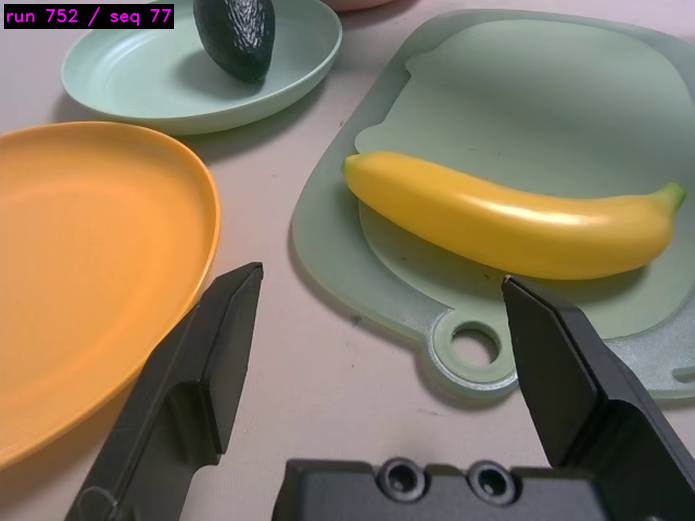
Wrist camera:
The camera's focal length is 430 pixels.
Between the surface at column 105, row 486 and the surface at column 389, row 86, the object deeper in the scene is the surface at column 389, row 86.
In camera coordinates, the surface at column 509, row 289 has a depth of 0.120 m.
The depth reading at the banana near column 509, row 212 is 0.173 m.
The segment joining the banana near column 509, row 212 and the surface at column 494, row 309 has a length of 0.040 m.
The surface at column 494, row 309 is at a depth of 0.177 m.
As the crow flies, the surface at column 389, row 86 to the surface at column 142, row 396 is 0.279 m.
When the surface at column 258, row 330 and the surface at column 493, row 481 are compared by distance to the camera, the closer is the surface at column 493, row 481.
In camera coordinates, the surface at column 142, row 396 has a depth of 0.075 m.
